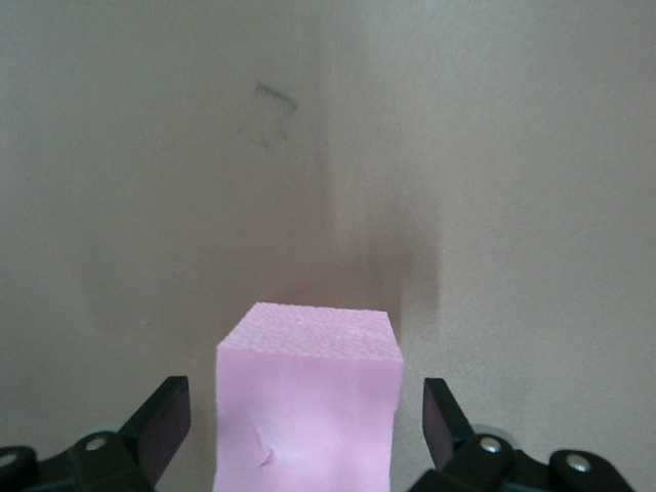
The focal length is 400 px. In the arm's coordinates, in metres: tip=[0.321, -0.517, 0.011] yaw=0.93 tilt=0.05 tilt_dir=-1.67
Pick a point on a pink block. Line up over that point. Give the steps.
Pink block: at (309, 376)
Spot straight below the gripper: (306, 400)
Offset right in the image ≈ 0.006 m
Offset up in the image ≈ 0.027 m
Image right, in the arm's axes = (cos(yaw), sin(yaw)) = (cos(0.93), sin(0.93)) = (0.598, 0.802)
Image up, in the arm's axes = (-sin(yaw), cos(yaw)) = (-0.802, 0.598)
Move = offset right × image right + offset up × image up = 0.006 × (0.598, 0.802) + 0.027 × (-0.802, 0.598) = (-0.018, 0.021) m
New position = tip + move = (0.321, -0.517) + (-0.018, 0.021) = (0.303, -0.496) m
Distance to move = √((-0.018)² + 0.021²) = 0.028 m
Lined up before the move (within 0.02 m)? 0.028 ≥ 0.02, so no
